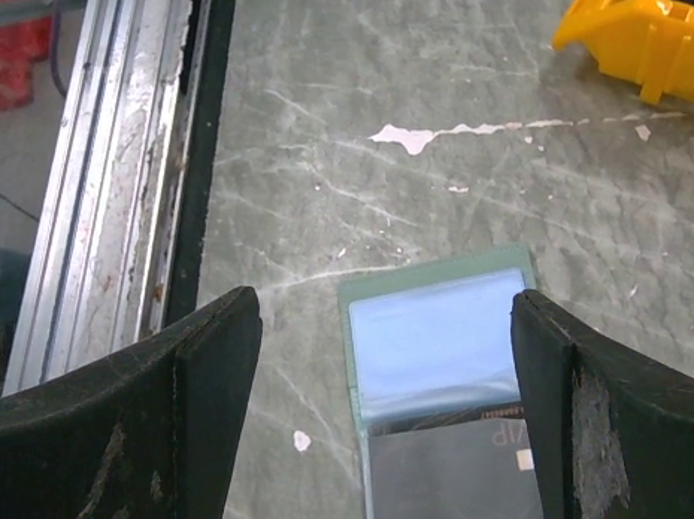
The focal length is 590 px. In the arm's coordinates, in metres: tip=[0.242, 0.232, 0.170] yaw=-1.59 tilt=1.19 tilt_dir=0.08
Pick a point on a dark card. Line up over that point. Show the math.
Dark card: pixel (455, 476)
Spot straight below the gripper: (469, 352)
Gap right in the picture ≈ -0.007 m
Gap up in the picture ≈ -0.057 m
Picture right, in the arm's axes = (cos(yaw), sin(yaw)) = (cos(-1.59), sin(-1.59)) = (-0.019, -1.000)
Picture up, in the arm's axes = (-sin(yaw), cos(yaw)) = (1.000, -0.019)
Move = gap right × picture right + gap up × picture up = -0.007 × (-0.019, -1.000) + (-0.057) × (1.000, -0.019) = (-0.057, 0.008) m
New position = tip + move = (0.242, 0.232) + (-0.057, 0.008) = (0.185, 0.240) m
Distance to move = √((-0.057)² + 0.008²) = 0.058 m
Lined up already (within 0.02 m)? 0.058 ≥ 0.02, so no
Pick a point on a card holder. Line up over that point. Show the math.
Card holder: pixel (449, 428)
Spot straight below the gripper: (469, 352)
Gap right in the picture ≈ -0.009 m
Gap up in the picture ≈ -0.036 m
Picture right, in the arm's axes = (cos(yaw), sin(yaw)) = (cos(-1.59), sin(-1.59)) = (-0.019, -1.000)
Picture up, in the arm's axes = (-sin(yaw), cos(yaw)) = (1.000, -0.019)
Move = gap right × picture right + gap up × picture up = -0.009 × (-0.019, -1.000) + (-0.036) × (1.000, -0.019) = (-0.036, 0.010) m
New position = tip + move = (0.242, 0.232) + (-0.036, 0.010) = (0.206, 0.242) m
Distance to move = √((-0.036)² + 0.010²) = 0.037 m
Lined up already (within 0.02 m)? 0.037 ≥ 0.02, so no
